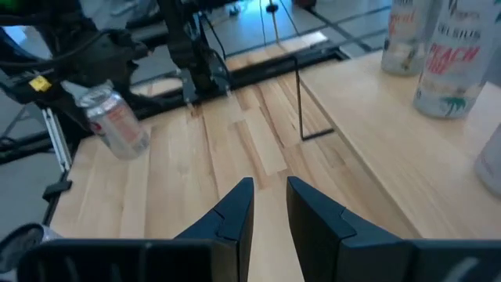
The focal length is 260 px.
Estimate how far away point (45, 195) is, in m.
0.54
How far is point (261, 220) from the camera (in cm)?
40.8
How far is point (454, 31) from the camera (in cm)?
22.7
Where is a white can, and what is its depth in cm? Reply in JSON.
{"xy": [462, 43], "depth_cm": 22.8}
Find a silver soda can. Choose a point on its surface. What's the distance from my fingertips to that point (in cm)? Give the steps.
Where the fingertips would meet: at (273, 186), depth: about 10.9 cm
Silver soda can: at (113, 121), depth: about 38.4 cm
Forward = object depth - fingertip depth = 38.4 - 10.9 = 27.5 cm
Right of the fingertips: about -21.4 cm
Down from the fingertips: about -5.0 cm
Total distance = sqrt(forward^2 + right^2 + down^2) = sqrt(27.5^2 + (-21.4)^2 + (-5.0)^2) = 35.2 cm
